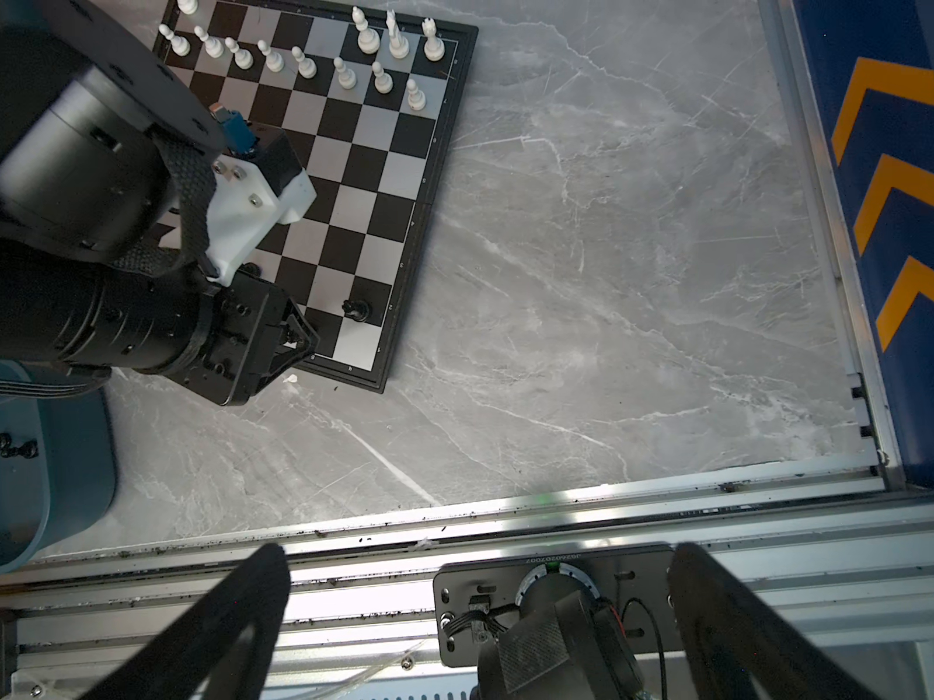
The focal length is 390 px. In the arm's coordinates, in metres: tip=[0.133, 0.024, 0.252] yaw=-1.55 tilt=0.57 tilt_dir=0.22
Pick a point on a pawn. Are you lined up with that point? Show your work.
Pawn: at (305, 62)
Spot straight below the gripper: (509, 429)
Gap right in the image ≈ -0.181 m
Gap up in the image ≈ 0.311 m
Image right, in the arm's axes = (cos(yaw), sin(yaw)) = (cos(-1.55), sin(-1.55)) = (0.021, -1.000)
Image up, in the arm's axes = (-sin(yaw), cos(yaw)) = (1.000, 0.021)
Move = gap right × image right + gap up × image up = -0.181 × (0.021, -1.000) + 0.311 × (1.000, 0.021) = (0.307, 0.188) m
Goal = tip + move = (0.133, 0.024) + (0.307, 0.188) = (0.440, 0.212) m
Distance to move = √(0.307² + 0.188²) = 0.360 m
Lined up (within 0.02 m)? 0.360 ≥ 0.02, so no
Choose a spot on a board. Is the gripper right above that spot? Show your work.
Board: at (371, 149)
Spot straight below the gripper: (509, 429)
Gap right in the image ≈ -0.120 m
Gap up in the image ≈ 0.233 m
Image right, in the arm's axes = (cos(yaw), sin(yaw)) = (cos(-1.55), sin(-1.55)) = (0.021, -1.000)
Image up, in the arm's axes = (-sin(yaw), cos(yaw)) = (1.000, 0.021)
Move = gap right × image right + gap up × image up = -0.120 × (0.021, -1.000) + 0.233 × (1.000, 0.021) = (0.230, 0.125) m
Goal = tip + move = (0.133, 0.024) + (0.230, 0.125) = (0.363, 0.149) m
Distance to move = √(0.230² + 0.125²) = 0.262 m
Lined up (within 0.02 m)? 0.262 ≥ 0.02, so no
